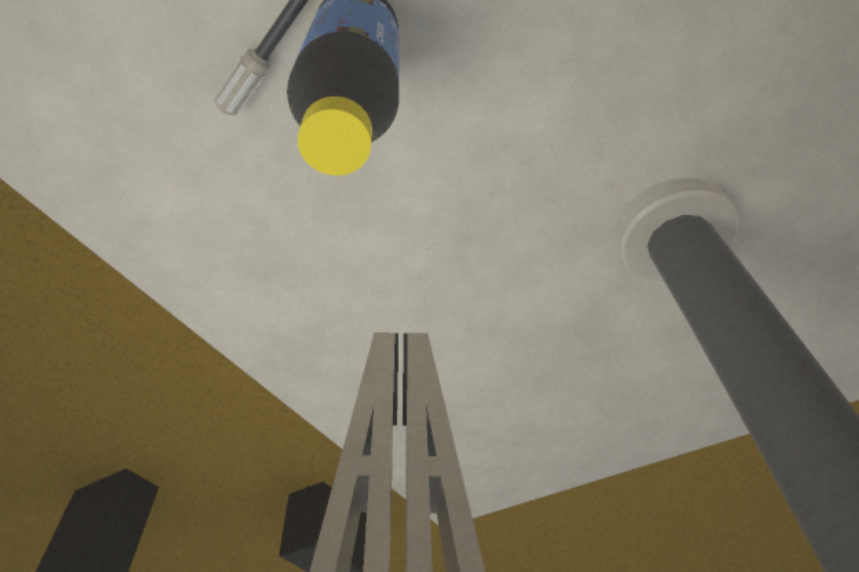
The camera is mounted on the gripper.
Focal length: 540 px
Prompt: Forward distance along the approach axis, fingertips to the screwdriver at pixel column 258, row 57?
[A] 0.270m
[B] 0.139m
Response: A

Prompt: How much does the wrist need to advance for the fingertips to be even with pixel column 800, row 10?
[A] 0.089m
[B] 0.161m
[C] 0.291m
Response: C

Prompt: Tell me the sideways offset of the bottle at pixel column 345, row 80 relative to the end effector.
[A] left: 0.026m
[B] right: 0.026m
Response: A

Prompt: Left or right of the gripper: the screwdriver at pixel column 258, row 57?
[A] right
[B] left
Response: B

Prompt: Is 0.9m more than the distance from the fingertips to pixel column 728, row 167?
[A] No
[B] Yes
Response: B

